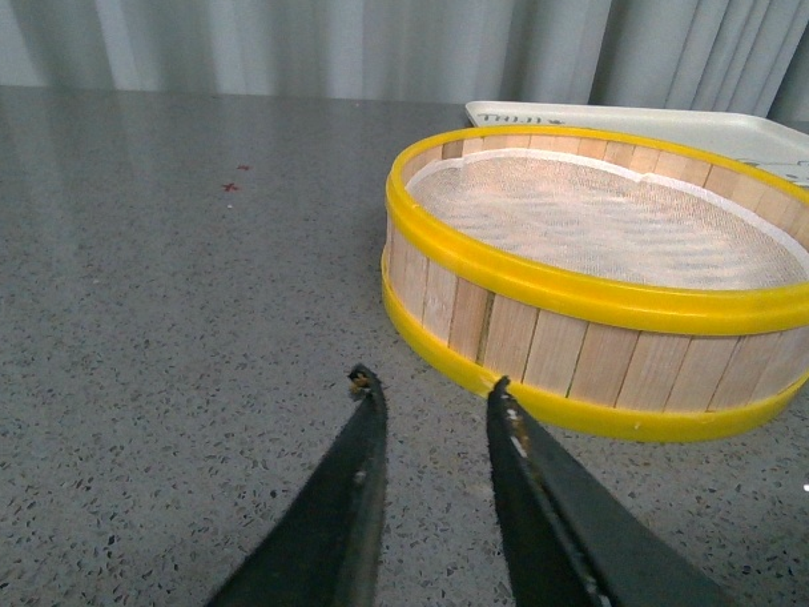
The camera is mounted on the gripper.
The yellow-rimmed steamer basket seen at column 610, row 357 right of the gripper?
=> yep
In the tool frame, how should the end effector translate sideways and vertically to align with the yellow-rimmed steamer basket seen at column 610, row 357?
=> right 0.074 m, then down 0.046 m
